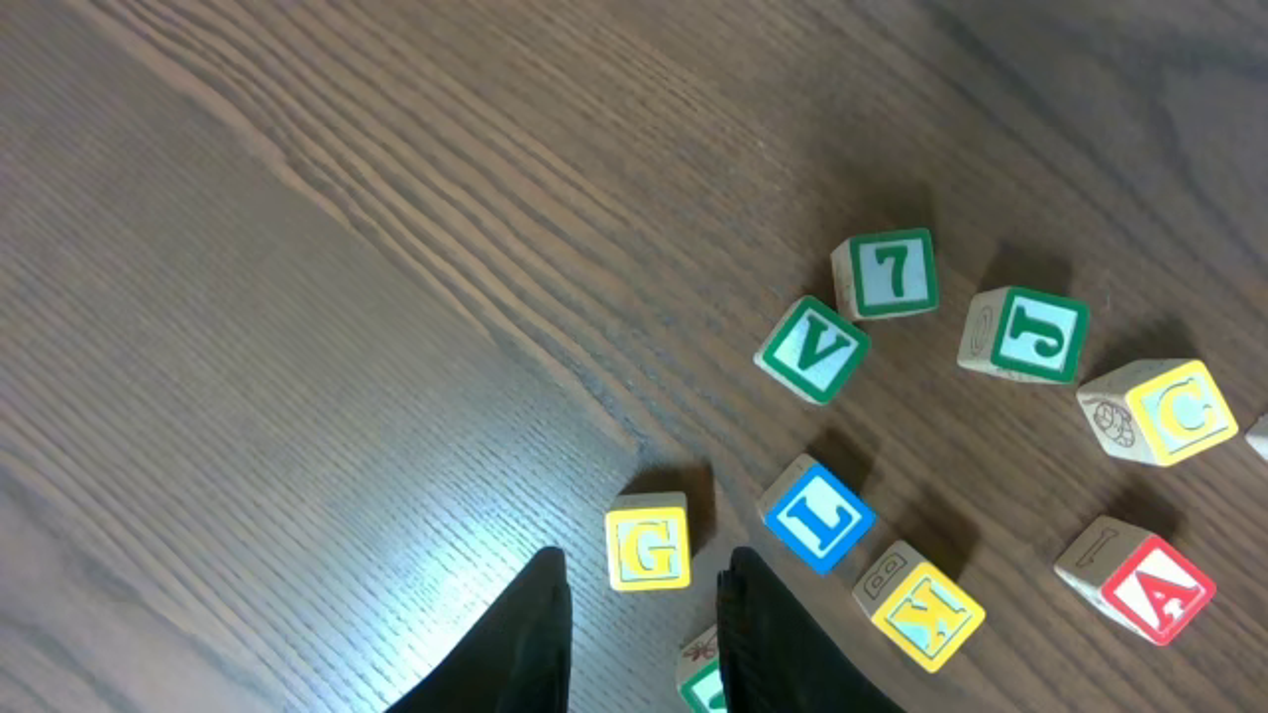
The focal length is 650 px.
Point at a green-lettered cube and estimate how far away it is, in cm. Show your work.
Position in the image: (813, 353)
Opposite edges: (777, 324), (849, 377)
Span in the image = sqrt((849 - 777)**2 + (377 - 324)**2) = 89 px
Physical span ~ 3.2 cm
Depth = focal length * physical span / span in the image = 650 * 3.2 / 89 = 23.4 cm
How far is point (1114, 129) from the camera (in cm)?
25.8
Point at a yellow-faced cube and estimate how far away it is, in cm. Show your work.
Position in the image: (644, 521)
Opposite edges: (606, 544), (689, 539)
Span in the image = sqrt((689 - 606)**2 + (544 - 539)**2) = 83 px
Physical span ~ 3.1 cm
Depth = focal length * physical span / span in the image = 650 * 3.1 / 83 = 24.3 cm
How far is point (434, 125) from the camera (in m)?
0.281
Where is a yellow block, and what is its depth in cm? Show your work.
Position in the image: (932, 614)
Opposite edges: (898, 588), (959, 645)
Span in the image = sqrt((959 - 898)**2 + (645 - 588)**2) = 83 px
Physical span ~ 3.0 cm
Depth = focal length * physical span / span in the image = 650 * 3.0 / 83 = 23.5 cm
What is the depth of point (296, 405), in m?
0.284
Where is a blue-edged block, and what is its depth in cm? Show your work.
Position in the image: (817, 515)
Opposite edges: (785, 544), (841, 484)
Span in the image = sqrt((841 - 785)**2 + (544 - 484)**2) = 82 px
Physical span ~ 3.0 cm
Depth = focal length * physical span / span in the image = 650 * 3.0 / 82 = 23.8 cm
